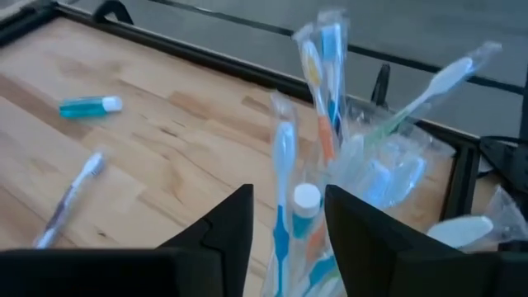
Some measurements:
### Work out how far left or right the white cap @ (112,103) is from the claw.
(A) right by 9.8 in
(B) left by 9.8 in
B

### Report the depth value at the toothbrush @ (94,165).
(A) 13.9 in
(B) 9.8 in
A

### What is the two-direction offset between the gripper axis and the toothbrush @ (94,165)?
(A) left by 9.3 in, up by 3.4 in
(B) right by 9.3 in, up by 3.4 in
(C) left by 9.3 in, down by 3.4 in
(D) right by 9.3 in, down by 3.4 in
C

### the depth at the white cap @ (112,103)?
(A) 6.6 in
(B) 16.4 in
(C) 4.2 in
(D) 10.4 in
B

